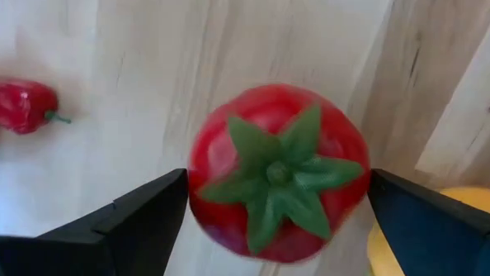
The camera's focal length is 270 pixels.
* **end-effector offset to the small red berry:** 5 inches left, then 1 inch up, then 1 inch forward.
* **Tool tip up/down in camera frame to the red tomato:** Up.
